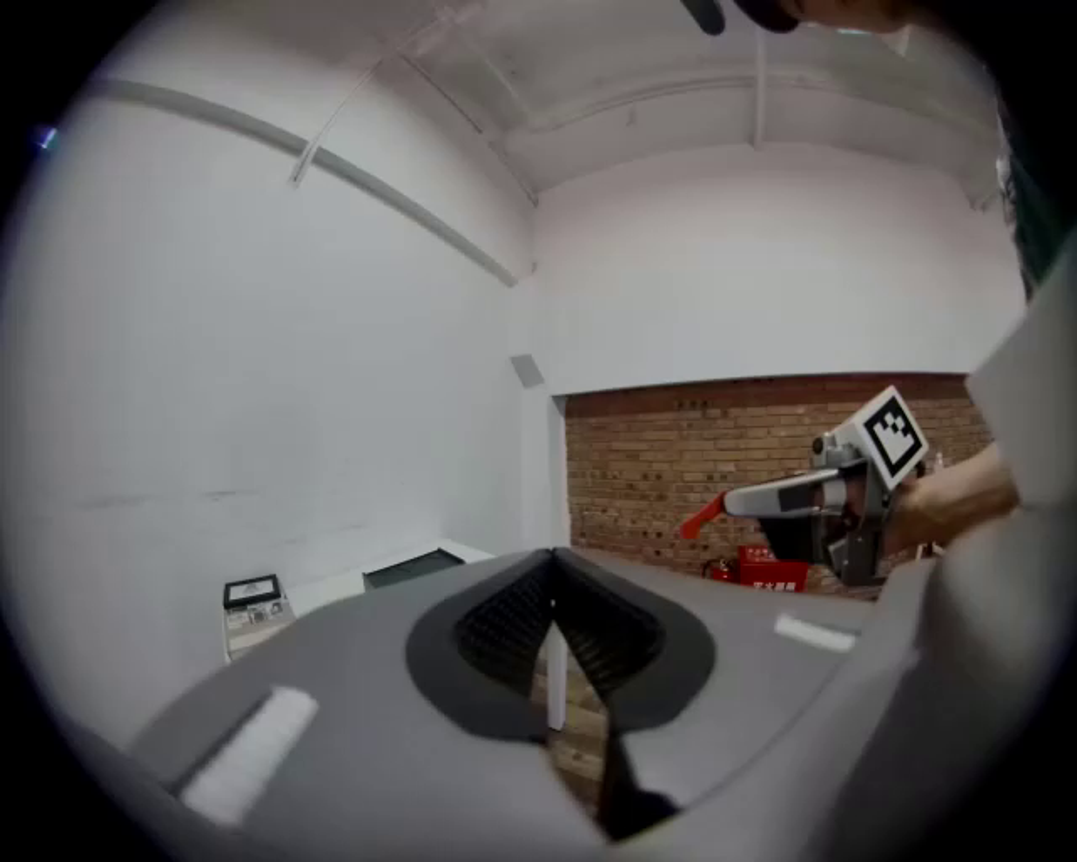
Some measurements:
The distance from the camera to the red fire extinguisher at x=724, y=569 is 1101 mm.
